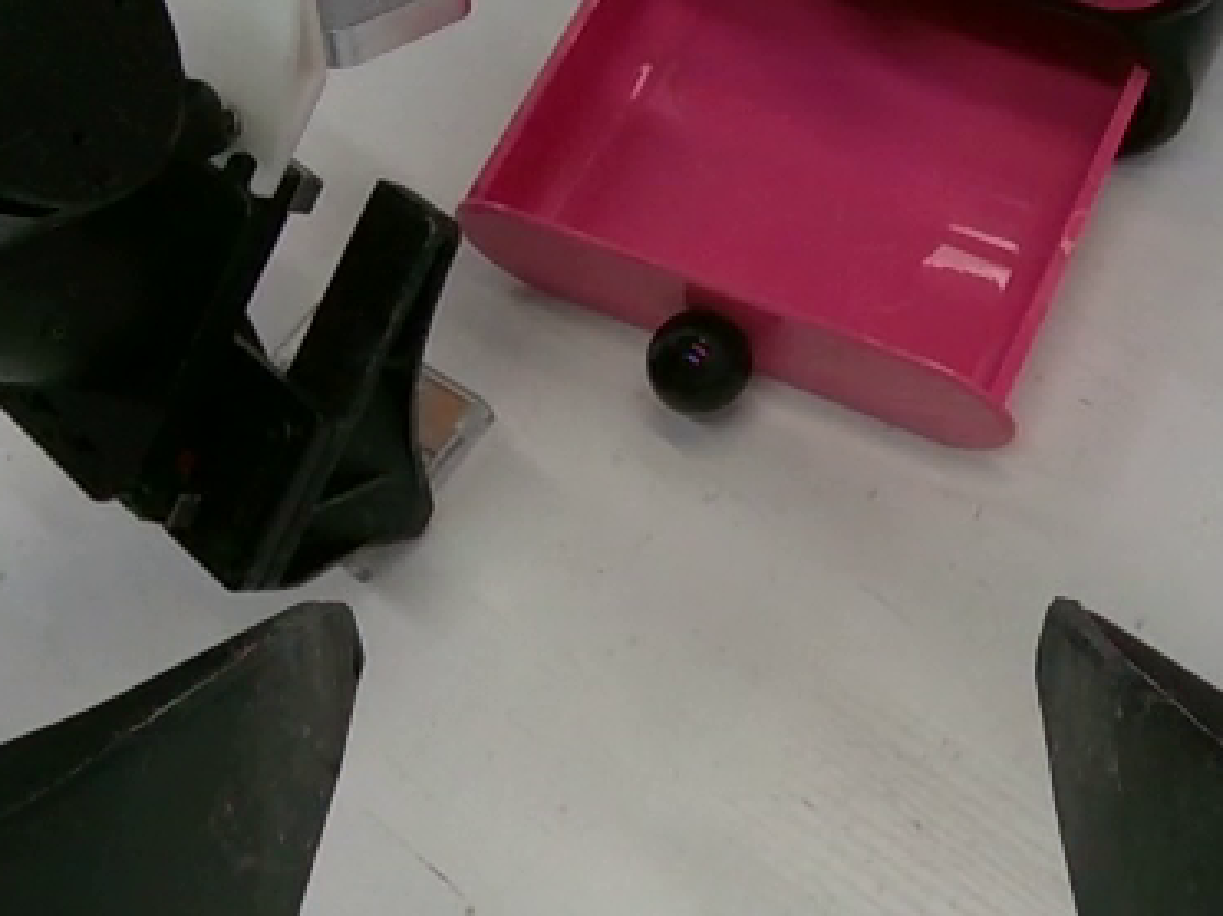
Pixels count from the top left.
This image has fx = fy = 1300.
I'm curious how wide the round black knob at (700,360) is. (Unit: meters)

0.029

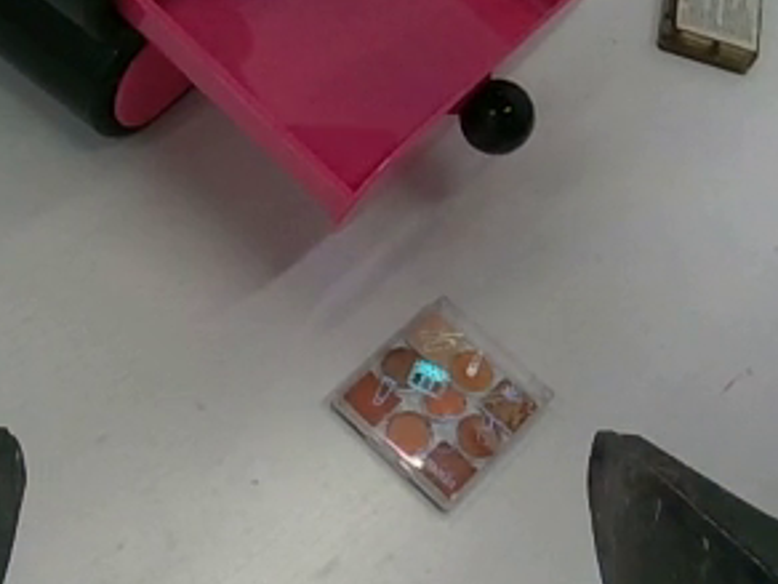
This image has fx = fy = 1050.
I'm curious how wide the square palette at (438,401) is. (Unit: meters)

0.067

